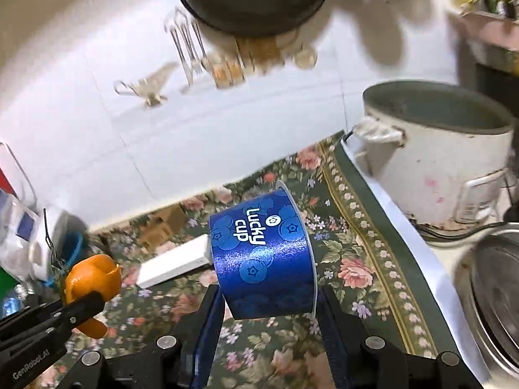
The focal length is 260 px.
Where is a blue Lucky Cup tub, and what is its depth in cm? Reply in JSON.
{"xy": [264, 262], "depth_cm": 10.3}
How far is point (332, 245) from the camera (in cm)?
39.2
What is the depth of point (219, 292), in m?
0.107
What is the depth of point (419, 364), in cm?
6.2
